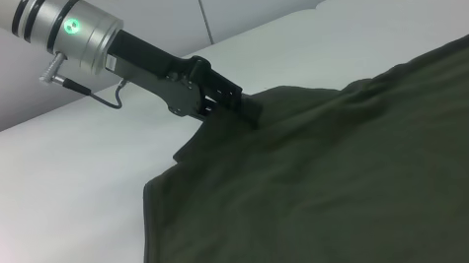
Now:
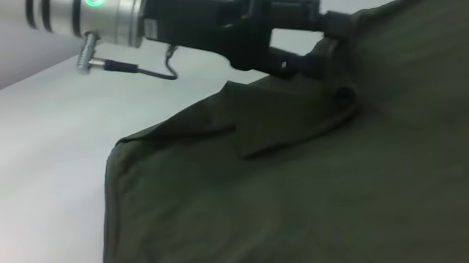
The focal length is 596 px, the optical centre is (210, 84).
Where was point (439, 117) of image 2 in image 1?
out of view
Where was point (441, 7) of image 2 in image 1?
out of view
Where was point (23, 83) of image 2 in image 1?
[64, 106]
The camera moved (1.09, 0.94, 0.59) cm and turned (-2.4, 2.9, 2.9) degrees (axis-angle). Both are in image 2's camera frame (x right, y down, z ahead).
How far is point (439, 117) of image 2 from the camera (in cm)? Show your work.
Match in image 1: out of view, so can't triangulate
Depth ≈ 42.6 cm
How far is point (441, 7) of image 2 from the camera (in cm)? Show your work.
Match in image 1: out of view, so can't triangulate
Depth ≈ 59.3 cm
